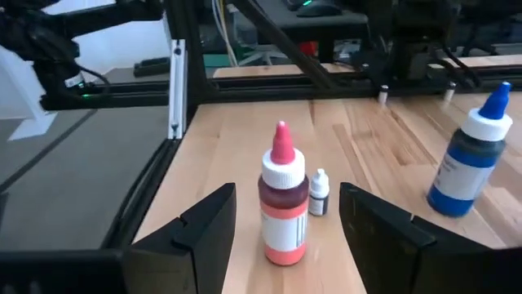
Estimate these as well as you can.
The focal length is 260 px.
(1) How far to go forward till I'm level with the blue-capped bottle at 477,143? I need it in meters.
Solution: Looks like 0.09 meters.
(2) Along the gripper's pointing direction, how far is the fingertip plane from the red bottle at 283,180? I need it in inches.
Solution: Estimated 2 inches.
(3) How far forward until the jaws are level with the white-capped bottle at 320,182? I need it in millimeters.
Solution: About 106 millimeters along the axis.
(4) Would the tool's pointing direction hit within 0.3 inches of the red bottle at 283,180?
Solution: no
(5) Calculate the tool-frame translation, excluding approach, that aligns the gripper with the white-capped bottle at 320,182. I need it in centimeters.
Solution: Shift 4 centimeters right and 5 centimeters down.
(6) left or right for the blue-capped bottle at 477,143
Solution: Right, judging by the image.
